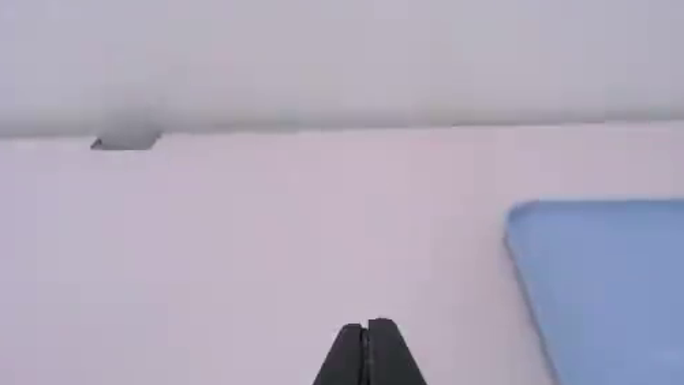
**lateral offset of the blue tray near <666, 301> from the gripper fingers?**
19.9 centimetres to the right.

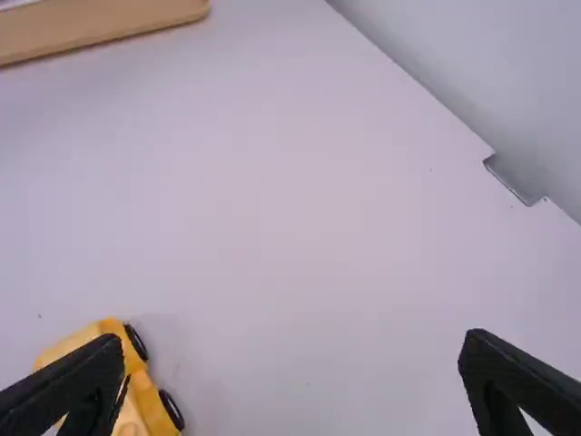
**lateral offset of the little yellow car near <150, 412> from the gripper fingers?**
7.9 centimetres to the left.

